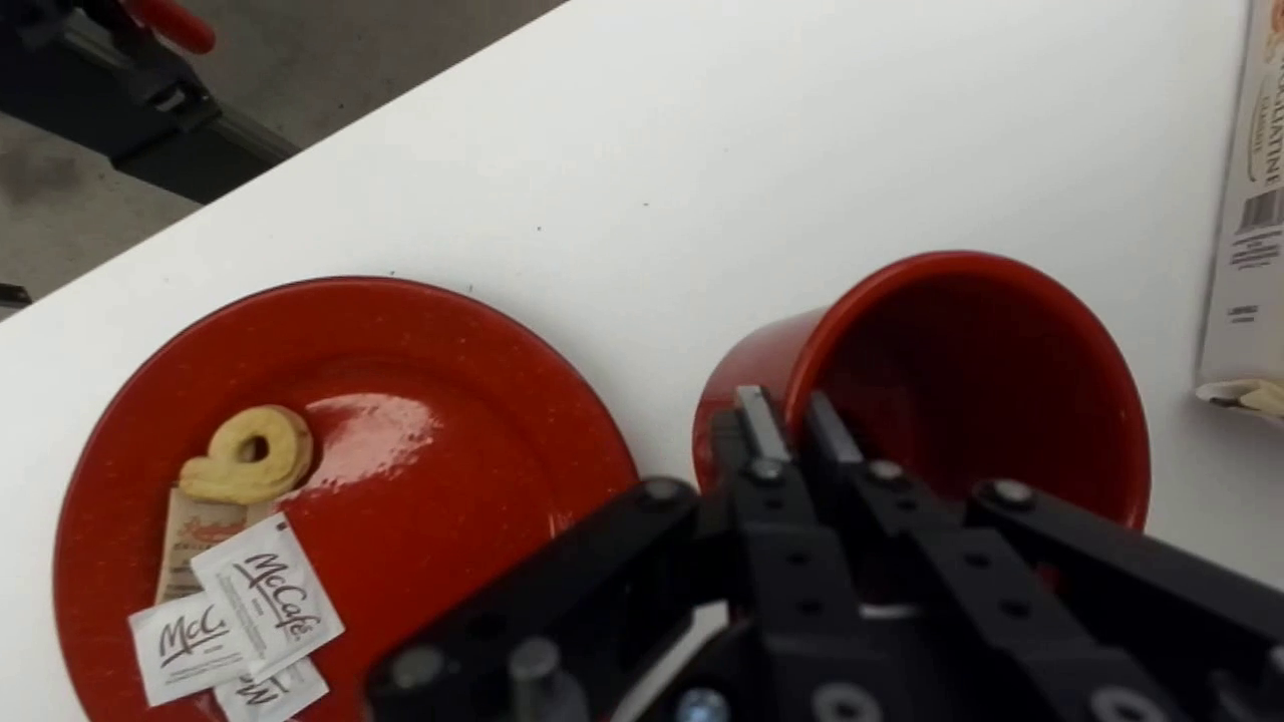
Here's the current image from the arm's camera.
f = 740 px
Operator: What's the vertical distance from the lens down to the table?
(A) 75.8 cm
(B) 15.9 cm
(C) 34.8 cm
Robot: C
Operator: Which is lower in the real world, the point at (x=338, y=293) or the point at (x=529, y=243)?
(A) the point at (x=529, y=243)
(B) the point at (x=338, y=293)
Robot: A
